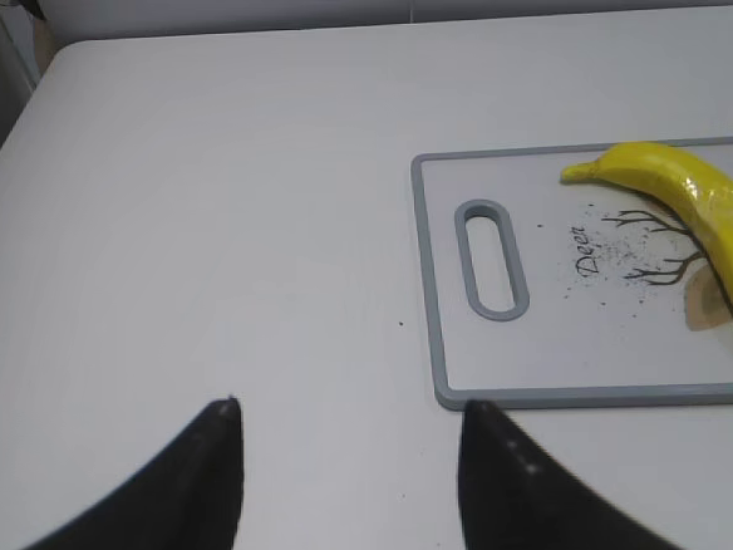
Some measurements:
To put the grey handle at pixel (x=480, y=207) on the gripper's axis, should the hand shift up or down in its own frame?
down
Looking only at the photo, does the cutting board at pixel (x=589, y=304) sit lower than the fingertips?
no
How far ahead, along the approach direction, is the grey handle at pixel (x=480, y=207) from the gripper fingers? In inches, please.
14.2
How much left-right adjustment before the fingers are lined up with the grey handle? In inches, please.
right by 4.0
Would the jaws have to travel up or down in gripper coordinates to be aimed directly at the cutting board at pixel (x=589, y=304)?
down
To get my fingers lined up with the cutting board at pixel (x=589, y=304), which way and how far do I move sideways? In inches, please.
right by 6.3
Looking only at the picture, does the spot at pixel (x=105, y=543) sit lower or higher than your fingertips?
lower
